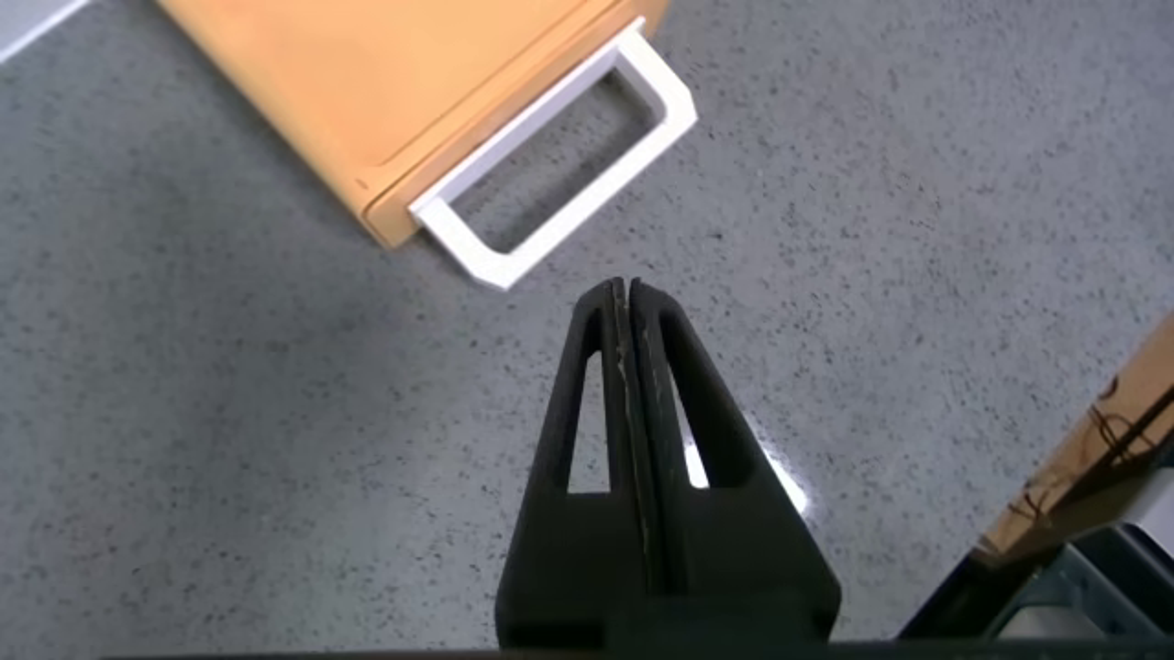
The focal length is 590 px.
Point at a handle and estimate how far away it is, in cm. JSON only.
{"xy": [626, 55], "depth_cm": 29.8}
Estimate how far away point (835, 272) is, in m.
0.348
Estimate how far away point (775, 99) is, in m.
0.353
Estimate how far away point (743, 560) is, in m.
0.067
